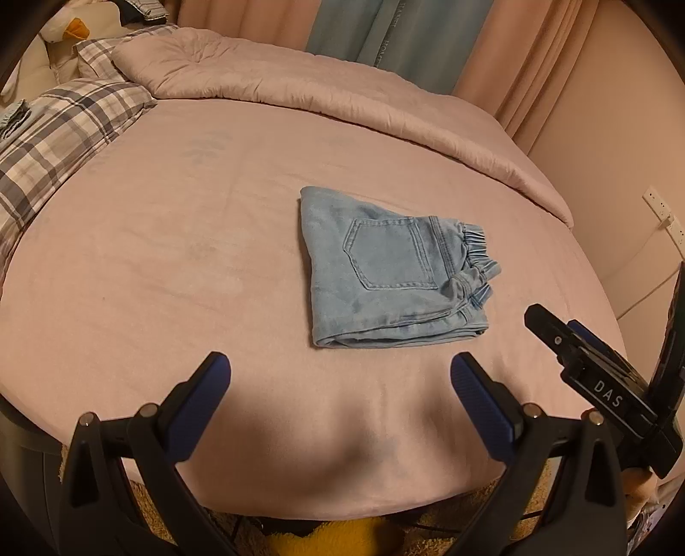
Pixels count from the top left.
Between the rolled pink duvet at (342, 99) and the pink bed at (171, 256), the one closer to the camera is the pink bed.
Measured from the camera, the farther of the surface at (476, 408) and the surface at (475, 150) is the surface at (475, 150).
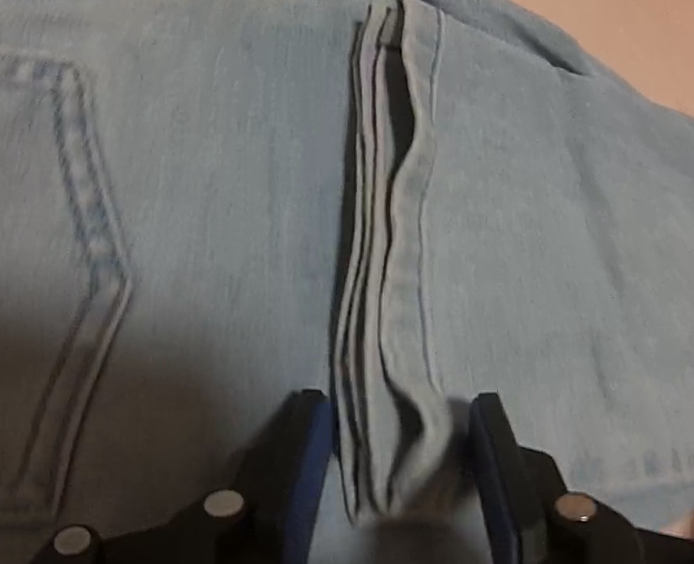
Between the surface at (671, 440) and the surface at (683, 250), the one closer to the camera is the surface at (671, 440).
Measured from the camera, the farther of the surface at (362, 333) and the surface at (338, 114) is the surface at (338, 114).
